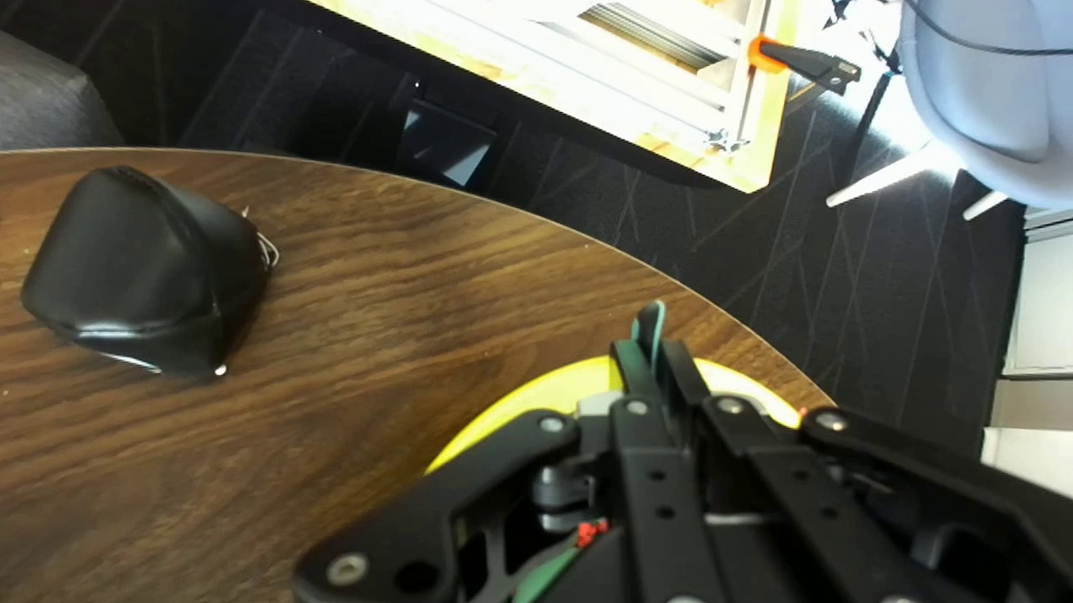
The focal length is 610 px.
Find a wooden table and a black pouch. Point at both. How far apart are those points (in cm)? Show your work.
Wooden table: at (352, 335), depth ≈ 22.9 cm
Black pouch: at (142, 277), depth ≈ 16.4 cm
Gap across the image ≈ 4.1 cm
Depth gap = 22.9 − 16.4 = 6.5 cm
Straight-line distance = √(gap across the image² + depth gap²) = √(4.1² + 6.5²) = 7.7 cm
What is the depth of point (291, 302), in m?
0.22
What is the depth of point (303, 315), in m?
0.22
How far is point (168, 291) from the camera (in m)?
0.17
